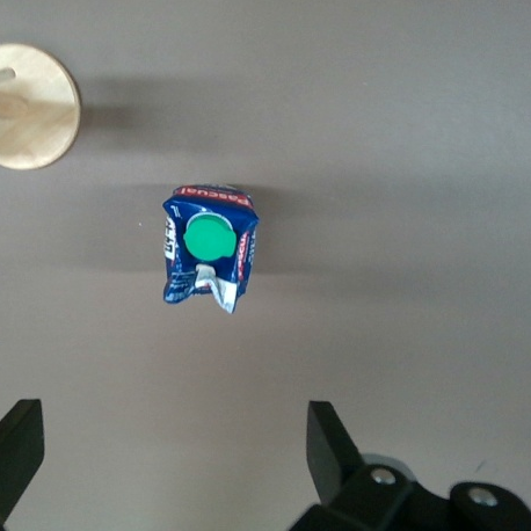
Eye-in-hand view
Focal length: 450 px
> Is it a move to the right to line the TCP up with the wooden stand at pixel (22,122)?
no
> pointing at the green cap at pixel (211,238): required horizontal and vertical move
1.6cm right and 6.3cm up.
> How far should the end effector advance along its axis to be level with the green cap at pixel (211,238)?
The green cap at pixel (211,238): 14.5cm.
